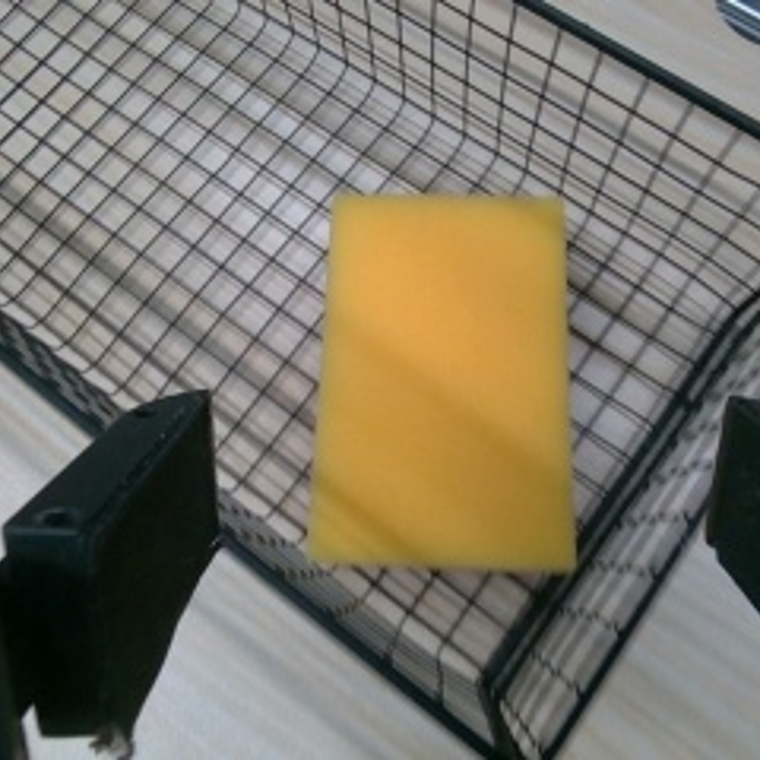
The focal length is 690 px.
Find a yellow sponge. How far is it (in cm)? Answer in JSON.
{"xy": [444, 381], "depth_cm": 18.5}
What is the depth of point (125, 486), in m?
0.070
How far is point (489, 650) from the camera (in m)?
0.199
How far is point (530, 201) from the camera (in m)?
0.199
